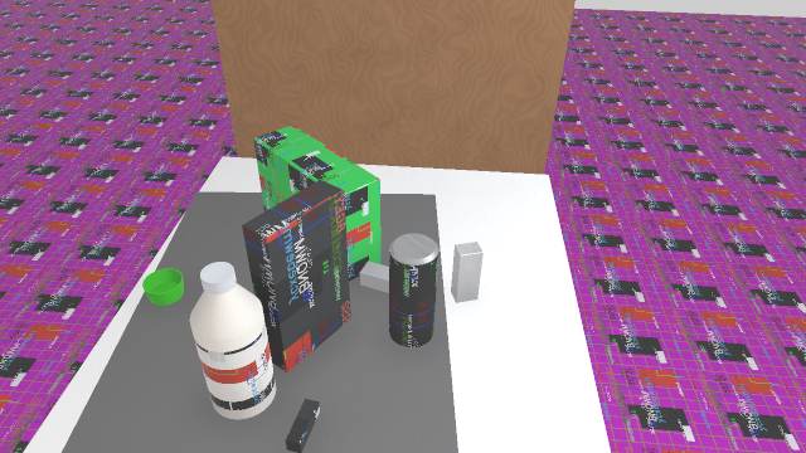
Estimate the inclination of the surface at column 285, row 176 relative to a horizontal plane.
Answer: 90 deg
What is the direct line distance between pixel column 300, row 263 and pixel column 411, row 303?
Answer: 0.130 m
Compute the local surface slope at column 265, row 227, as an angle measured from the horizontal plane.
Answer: 0 deg
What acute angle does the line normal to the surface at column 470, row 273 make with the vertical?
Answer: 90 deg
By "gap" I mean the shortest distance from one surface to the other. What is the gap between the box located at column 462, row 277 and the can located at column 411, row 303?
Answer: 0.052 m
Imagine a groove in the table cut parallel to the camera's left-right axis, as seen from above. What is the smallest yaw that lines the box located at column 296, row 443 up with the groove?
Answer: 76 deg
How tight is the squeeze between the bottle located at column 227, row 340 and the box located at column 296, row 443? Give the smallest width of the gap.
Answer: 0.038 m
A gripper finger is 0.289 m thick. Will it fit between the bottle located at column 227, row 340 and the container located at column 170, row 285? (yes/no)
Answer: no
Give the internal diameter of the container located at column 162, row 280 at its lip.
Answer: 0.046 m
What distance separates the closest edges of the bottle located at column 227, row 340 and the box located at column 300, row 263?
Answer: 0.013 m
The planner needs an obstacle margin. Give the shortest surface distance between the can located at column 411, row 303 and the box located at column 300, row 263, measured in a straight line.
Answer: 0.051 m
